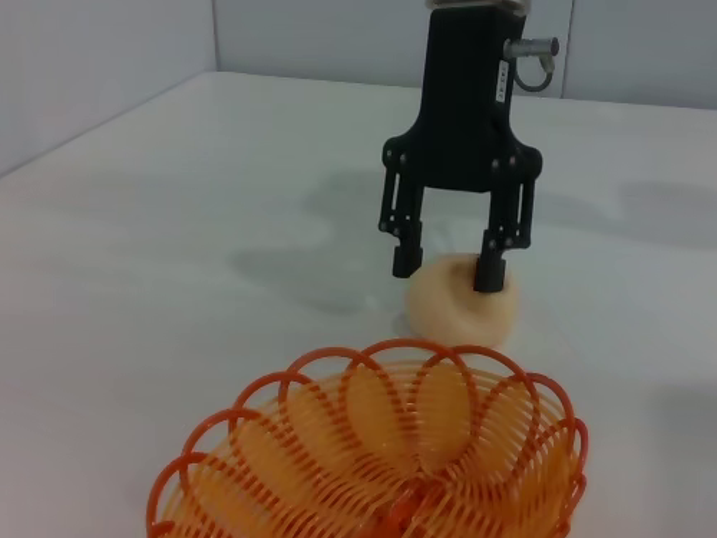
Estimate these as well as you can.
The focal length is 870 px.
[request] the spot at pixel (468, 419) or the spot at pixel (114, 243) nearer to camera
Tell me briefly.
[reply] The spot at pixel (468, 419) sits closer.
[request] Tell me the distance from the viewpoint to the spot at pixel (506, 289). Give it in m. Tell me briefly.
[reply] Close to 0.460 m.
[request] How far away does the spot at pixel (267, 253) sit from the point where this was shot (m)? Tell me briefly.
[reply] Somewhere near 0.573 m.
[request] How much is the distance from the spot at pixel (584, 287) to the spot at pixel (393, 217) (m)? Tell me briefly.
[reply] They're about 0.141 m apart.
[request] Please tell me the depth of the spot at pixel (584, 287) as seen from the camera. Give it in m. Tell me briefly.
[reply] About 0.537 m from the camera.
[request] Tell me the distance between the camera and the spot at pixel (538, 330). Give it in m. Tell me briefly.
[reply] Somewhere near 0.491 m.
